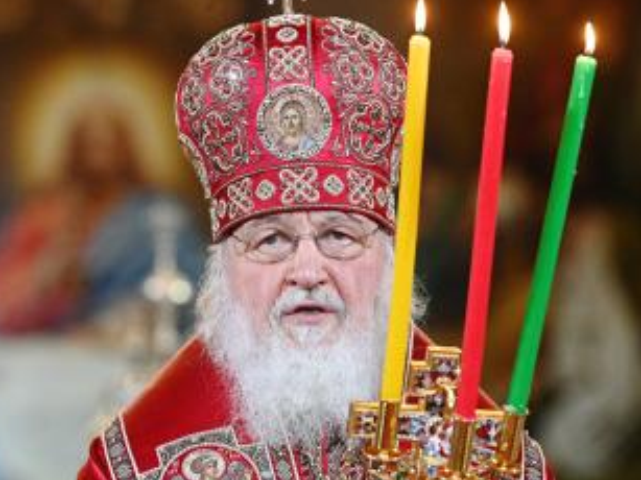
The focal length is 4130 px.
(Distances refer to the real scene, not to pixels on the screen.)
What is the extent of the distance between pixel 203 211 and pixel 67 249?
697 mm

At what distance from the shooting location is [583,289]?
65.8 ft

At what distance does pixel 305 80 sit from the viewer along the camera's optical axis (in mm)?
5969

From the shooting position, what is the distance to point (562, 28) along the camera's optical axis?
19.5 m

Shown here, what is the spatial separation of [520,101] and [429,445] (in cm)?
1508

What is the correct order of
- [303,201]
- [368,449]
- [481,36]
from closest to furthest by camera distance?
[368,449]
[303,201]
[481,36]

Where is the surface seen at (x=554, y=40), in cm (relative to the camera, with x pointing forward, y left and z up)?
(1953, -111, 94)

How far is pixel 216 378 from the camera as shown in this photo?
6.05m

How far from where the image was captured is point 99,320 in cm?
2032

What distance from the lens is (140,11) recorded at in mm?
20393

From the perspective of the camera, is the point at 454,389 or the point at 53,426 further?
the point at 53,426

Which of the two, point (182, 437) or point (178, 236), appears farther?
point (178, 236)

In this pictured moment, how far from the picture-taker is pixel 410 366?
468 centimetres

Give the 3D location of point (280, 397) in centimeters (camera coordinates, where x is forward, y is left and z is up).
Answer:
(584, 6, -22)

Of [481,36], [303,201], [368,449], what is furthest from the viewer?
[481,36]

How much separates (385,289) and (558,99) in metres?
13.7

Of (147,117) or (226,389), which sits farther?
(147,117)

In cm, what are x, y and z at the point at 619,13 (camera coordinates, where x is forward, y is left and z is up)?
(1970, -142, 108)

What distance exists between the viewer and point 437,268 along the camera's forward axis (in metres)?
19.8

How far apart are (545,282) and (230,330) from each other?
1.59 meters

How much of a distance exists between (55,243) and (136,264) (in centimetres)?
42

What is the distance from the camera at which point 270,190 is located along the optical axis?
5.80 meters

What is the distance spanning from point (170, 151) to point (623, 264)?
7.95 ft
